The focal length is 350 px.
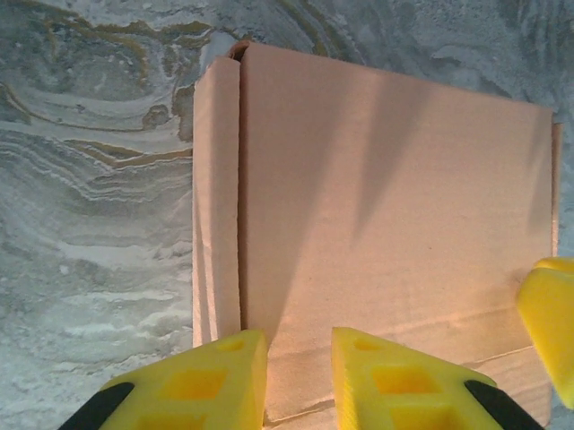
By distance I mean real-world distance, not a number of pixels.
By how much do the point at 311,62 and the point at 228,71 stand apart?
2.4cm

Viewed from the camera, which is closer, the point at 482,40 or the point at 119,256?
the point at 119,256

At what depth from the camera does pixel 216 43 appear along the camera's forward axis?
0.13m

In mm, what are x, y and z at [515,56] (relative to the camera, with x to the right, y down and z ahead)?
(134, -95, 209)

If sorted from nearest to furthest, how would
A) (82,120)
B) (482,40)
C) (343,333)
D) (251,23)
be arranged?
(343,333)
(82,120)
(251,23)
(482,40)

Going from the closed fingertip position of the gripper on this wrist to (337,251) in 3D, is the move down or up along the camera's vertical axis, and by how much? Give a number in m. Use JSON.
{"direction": "up", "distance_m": 0.025}

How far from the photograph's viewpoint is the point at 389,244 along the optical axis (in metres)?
0.11

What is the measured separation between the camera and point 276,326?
0.312 ft

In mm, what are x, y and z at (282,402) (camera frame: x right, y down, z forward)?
(-2, 52, 97)

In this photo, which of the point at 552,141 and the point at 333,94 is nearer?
the point at 333,94

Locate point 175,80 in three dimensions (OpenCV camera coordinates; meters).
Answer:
(-0.040, -0.047, 0.121)

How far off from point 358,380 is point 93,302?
3.52 inches

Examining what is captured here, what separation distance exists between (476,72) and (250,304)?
0.602ft

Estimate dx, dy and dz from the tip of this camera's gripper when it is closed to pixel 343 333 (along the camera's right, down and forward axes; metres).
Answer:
(0.011, -0.007, -0.009)

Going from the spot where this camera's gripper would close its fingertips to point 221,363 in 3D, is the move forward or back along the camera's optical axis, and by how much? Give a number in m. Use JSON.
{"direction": "back", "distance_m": 0.021}

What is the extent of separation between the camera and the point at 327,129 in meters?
0.10

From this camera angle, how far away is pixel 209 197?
3.48 inches

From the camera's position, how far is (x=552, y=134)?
5.87 inches

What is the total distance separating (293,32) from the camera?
0.14 m

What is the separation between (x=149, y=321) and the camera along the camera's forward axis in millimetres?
120

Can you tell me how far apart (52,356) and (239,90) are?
0.321 feet

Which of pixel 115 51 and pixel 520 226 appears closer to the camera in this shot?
pixel 115 51

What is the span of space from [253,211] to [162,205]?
0.04 meters

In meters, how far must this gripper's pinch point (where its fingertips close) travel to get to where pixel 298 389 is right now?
0.01

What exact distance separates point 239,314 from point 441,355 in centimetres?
7.8

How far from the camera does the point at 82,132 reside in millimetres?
109

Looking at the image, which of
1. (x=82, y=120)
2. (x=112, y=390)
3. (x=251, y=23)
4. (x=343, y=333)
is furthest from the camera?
(x=251, y=23)
